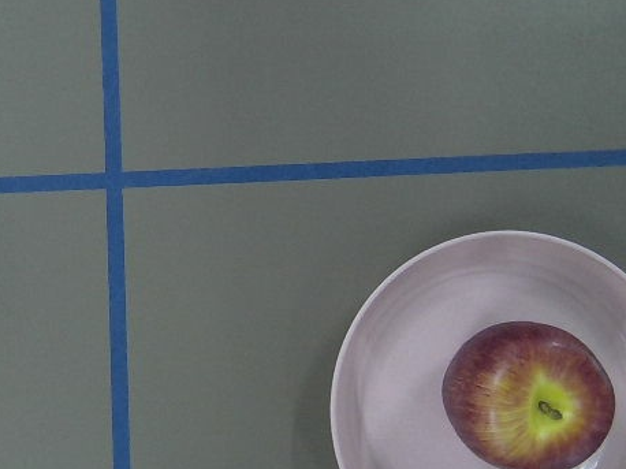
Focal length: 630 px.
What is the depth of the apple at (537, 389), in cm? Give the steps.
Physical span: about 7.5 cm
Edges: (474, 453), (583, 344)
Apparent span = sqrt((583 - 474)^2 + (453 - 344)^2) = 154 px
Distance from the camera = focal length * physical span / apparent span = 630 * 7.5 / 154 = 30.7 cm
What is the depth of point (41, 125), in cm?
39.1
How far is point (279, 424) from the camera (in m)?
0.377
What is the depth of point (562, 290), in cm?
37.2
